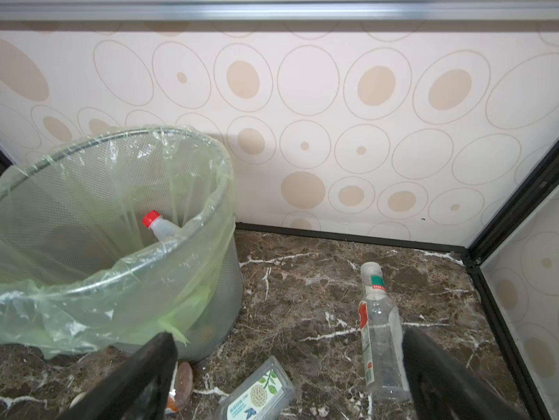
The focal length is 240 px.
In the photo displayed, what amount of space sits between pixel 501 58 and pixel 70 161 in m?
0.62

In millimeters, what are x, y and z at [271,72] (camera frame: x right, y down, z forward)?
(-12, -214, 389)

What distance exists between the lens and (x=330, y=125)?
431mm

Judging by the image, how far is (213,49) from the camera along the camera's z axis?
382mm

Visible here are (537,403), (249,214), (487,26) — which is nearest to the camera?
(487,26)

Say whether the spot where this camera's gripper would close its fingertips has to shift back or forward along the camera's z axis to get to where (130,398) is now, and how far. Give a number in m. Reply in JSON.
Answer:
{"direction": "back", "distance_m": 0.021}

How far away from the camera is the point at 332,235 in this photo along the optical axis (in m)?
0.59

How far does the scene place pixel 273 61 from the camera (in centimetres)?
37.7

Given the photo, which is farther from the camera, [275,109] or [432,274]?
[432,274]

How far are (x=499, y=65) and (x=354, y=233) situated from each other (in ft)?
1.31

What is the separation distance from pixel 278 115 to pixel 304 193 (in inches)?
7.14

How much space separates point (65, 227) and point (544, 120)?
0.74 meters

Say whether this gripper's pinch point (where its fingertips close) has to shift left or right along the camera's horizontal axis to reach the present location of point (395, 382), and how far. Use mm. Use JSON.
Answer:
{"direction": "right", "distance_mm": 160}

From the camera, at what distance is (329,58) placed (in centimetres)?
35.9

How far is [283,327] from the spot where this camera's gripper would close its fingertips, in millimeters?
376

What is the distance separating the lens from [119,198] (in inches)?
15.45

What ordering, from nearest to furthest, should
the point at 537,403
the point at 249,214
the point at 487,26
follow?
the point at 487,26, the point at 537,403, the point at 249,214

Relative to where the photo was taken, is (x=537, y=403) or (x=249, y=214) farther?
(x=249, y=214)

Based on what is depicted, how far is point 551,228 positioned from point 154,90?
2.482 ft

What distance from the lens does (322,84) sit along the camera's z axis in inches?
15.20

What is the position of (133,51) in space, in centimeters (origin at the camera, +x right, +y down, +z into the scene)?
(-24.8, -25.1, 40.7)

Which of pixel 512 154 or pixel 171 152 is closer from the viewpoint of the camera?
pixel 171 152

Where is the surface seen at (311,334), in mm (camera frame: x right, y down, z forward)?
(59, 212, 427)

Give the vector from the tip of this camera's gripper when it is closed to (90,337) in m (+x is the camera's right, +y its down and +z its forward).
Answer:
(-0.141, 0.037, 0.083)

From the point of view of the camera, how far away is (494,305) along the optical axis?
47.9 cm

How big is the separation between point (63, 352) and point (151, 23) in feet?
1.38

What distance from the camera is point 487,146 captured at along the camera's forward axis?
40.0 centimetres
